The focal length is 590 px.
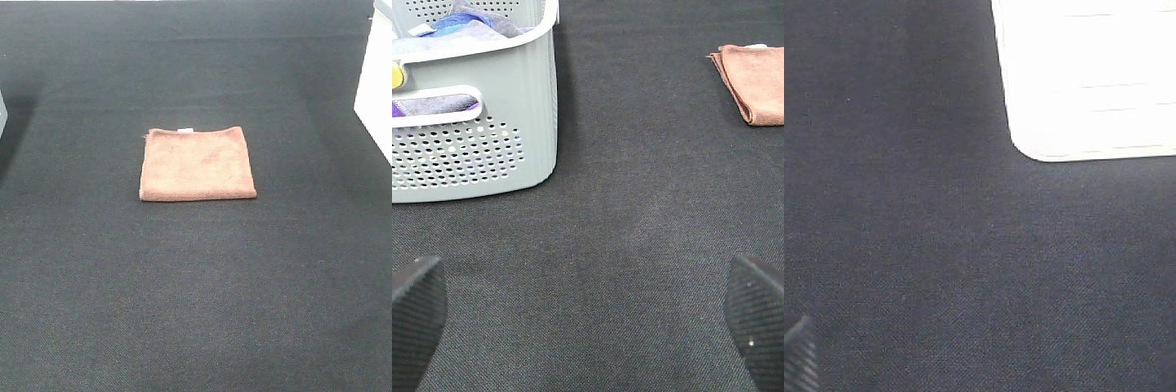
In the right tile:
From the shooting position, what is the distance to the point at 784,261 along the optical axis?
1.377ft

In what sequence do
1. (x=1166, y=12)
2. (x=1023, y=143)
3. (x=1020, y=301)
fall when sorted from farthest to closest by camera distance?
(x=1023, y=143) → (x=1020, y=301) → (x=1166, y=12)

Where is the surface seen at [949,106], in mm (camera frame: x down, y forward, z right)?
(-79, 525, -27)

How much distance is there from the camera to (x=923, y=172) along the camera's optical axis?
474mm

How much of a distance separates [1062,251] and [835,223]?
16.8 centimetres

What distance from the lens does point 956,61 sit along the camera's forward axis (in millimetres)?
566

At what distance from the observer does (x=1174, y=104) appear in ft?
1.38

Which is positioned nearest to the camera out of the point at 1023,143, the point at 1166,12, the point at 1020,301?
the point at 1166,12

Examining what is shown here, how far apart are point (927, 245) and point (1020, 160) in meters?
0.11

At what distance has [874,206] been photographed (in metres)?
0.45

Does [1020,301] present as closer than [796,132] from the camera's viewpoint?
Yes

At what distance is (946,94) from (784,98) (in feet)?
0.47

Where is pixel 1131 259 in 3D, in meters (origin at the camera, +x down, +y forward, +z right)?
(0.045, 0.419, 0.107)

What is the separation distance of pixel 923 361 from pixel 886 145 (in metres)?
0.19

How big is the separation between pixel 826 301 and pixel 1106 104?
9.27 inches

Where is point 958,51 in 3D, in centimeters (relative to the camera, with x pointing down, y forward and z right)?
(-13.9, 57.5, -2.0)

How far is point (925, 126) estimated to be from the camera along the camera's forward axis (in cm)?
50.9

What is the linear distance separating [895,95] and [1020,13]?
0.20 m

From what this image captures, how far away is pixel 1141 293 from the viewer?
40.2 centimetres

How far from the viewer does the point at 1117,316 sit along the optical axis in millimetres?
391

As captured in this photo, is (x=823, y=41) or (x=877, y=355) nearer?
(x=877, y=355)

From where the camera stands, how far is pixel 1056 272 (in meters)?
0.41

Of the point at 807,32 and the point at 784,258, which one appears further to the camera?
the point at 807,32
